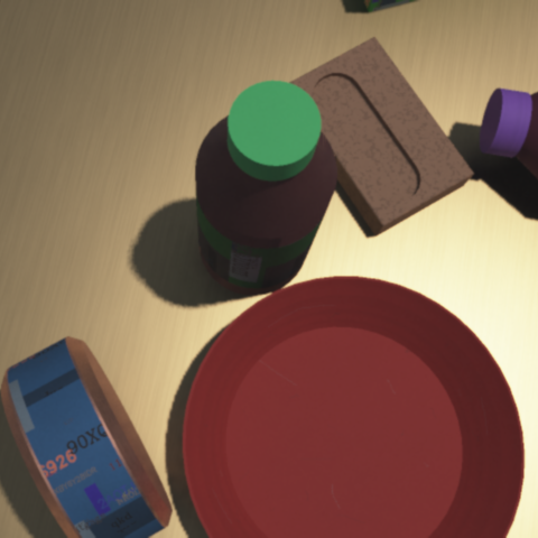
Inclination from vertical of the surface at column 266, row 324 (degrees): 36
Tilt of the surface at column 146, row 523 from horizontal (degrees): 63
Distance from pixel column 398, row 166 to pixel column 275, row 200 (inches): 5
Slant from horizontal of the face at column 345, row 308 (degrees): 54
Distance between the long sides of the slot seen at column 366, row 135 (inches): 1
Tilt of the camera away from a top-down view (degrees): 16
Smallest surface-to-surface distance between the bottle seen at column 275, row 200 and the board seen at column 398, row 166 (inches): 1
